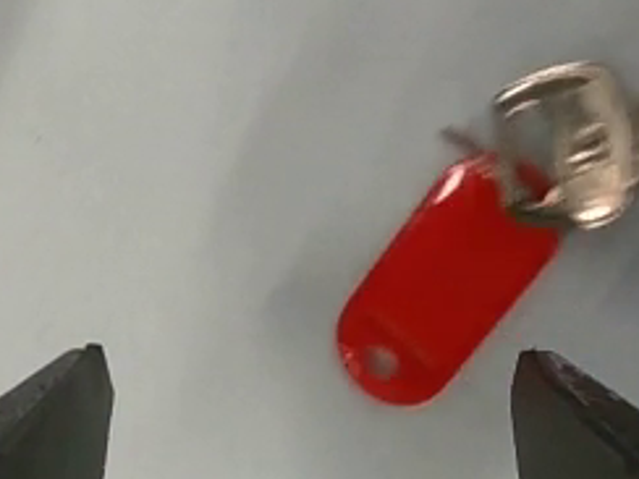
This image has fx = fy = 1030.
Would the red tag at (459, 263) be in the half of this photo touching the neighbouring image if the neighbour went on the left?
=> No.
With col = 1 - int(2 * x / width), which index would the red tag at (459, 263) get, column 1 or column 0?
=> Column 0.
